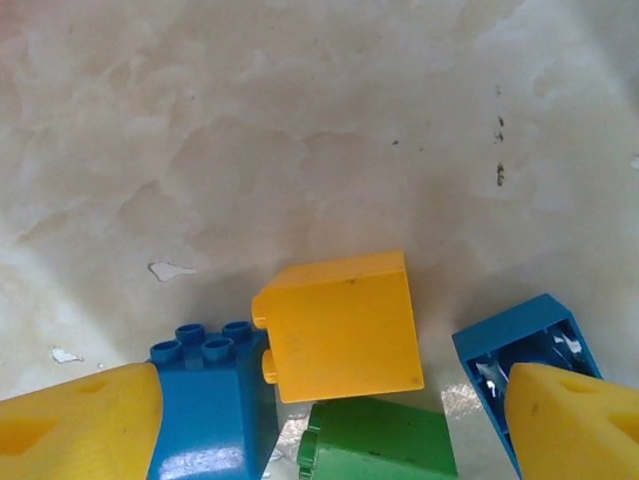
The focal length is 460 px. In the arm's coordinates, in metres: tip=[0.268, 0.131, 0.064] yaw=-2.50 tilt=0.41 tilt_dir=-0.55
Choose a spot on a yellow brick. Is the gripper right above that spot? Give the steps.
Yellow brick: pixel (338, 322)
Spot straight below the gripper: (350, 342)
Gap right in the image: about -0.003 m
Gap up in the image: about 0.006 m
Image right, in the arm's axes = (cos(yaw), sin(yaw)) = (cos(-2.50), sin(-2.50)) = (-0.801, -0.598)
Image up, in the arm's axes = (-sin(yaw), cos(yaw)) = (0.598, -0.801)
Move = gap right * image right + gap up * image up = -0.003 * (-0.801, -0.598) + 0.006 * (0.598, -0.801) = (0.006, -0.003) m
New position = tip + move = (0.268, 0.131) + (0.006, -0.003) = (0.274, 0.128) m
Distance to move = sqrt(0.006^2 + (-0.003)^2) = 0.007 m
Lined up (within 0.02 m)? 0.007 < 0.02, so yes
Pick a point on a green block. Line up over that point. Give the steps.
Green block: pixel (361, 443)
Spot straight below the gripper: (350, 342)
Gap right in the image: about 0.002 m
Gap up in the image: about -0.030 m
Image right, in the arm's axes = (cos(yaw), sin(yaw)) = (cos(-2.50), sin(-2.50)) = (-0.801, -0.598)
Image up, in the arm's axes = (-sin(yaw), cos(yaw)) = (0.598, -0.801)
Move = gap right * image right + gap up * image up = 0.002 * (-0.801, -0.598) + (-0.030) * (0.598, -0.801) = (-0.020, 0.023) m
New position = tip + move = (0.268, 0.131) + (-0.020, 0.023) = (0.248, 0.154) m
Distance to move = sqrt((-0.020)^2 + 0.023^2) = 0.030 m
Lined up to begin with (within 0.02 m)? 0.030 >= 0.02, so no
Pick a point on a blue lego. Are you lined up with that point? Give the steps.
Blue lego: pixel (218, 431)
Spot straight below the gripper: (350, 342)
Gap right in the image: about -0.037 m
Gap up in the image: about -0.028 m
Image right, in the arm's axes = (cos(yaw), sin(yaw)) = (cos(-2.50), sin(-2.50)) = (-0.801, -0.598)
Image up, in the arm's axes = (-sin(yaw), cos(yaw)) = (0.598, -0.801)
Move = gap right * image right + gap up * image up = -0.037 * (-0.801, -0.598) + (-0.028) * (0.598, -0.801) = (0.013, 0.045) m
New position = tip + move = (0.268, 0.131) + (0.013, 0.045) = (0.281, 0.176) m
Distance to move = sqrt(0.013^2 + 0.045^2) = 0.047 m
Lined up (within 0.02 m)? 0.047 >= 0.02, so no
